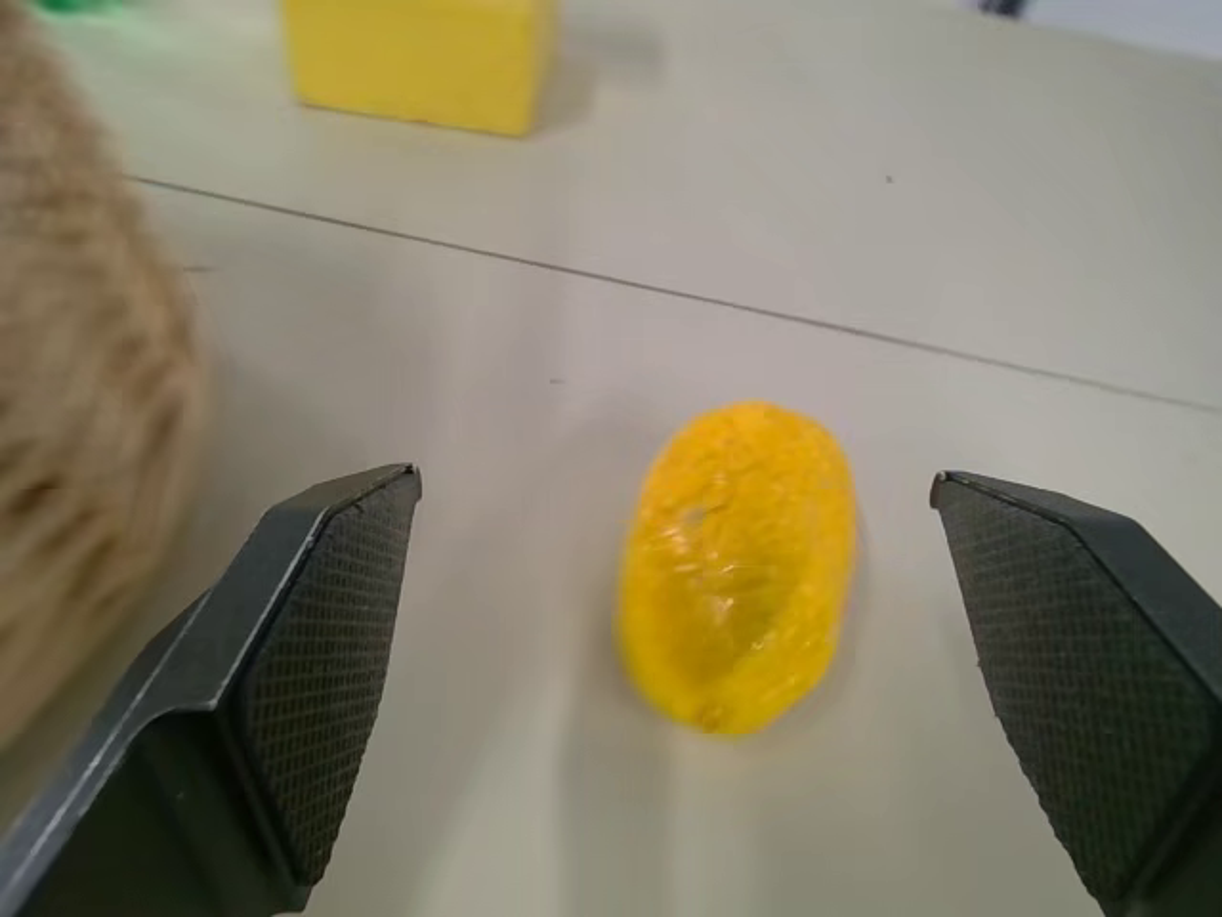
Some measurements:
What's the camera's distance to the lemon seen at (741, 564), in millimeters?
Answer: approx. 139 millimeters
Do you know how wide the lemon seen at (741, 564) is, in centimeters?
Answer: approx. 4.6 centimeters
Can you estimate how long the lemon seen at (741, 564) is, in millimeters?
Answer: approx. 70 millimeters
